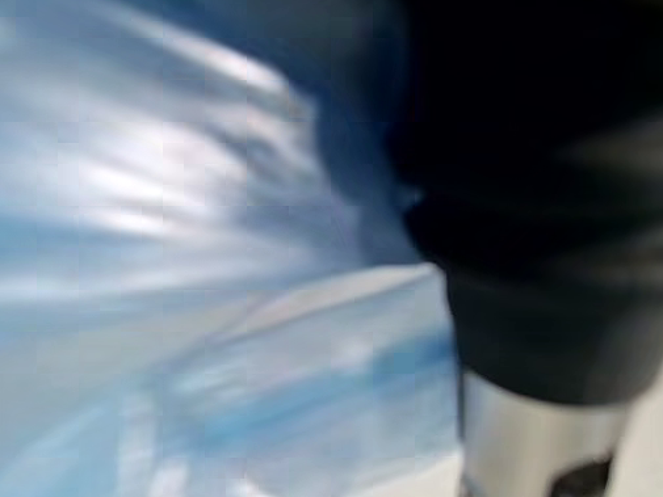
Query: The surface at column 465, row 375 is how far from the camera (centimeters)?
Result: 16.7 cm
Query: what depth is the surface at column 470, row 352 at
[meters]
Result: 0.158 m
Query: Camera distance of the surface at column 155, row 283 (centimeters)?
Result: 14.2 cm
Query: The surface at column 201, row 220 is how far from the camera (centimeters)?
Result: 14.3 cm
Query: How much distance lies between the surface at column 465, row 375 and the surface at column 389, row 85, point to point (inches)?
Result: 4.6 in
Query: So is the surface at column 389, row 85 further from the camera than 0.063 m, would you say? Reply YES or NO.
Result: YES
